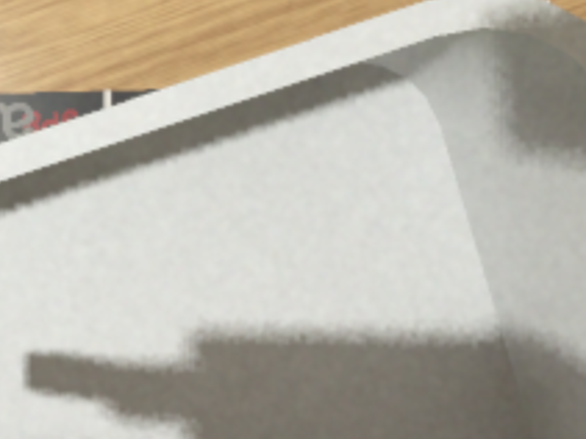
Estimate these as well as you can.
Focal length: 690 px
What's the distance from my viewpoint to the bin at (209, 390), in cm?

22.5 centimetres.

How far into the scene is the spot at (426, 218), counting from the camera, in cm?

23.2 centimetres.

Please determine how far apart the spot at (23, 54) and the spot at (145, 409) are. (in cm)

12.0 centimetres.

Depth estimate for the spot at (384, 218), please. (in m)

0.229 metres.

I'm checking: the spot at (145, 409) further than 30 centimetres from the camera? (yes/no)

No.

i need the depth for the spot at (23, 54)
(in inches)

7.9 inches.

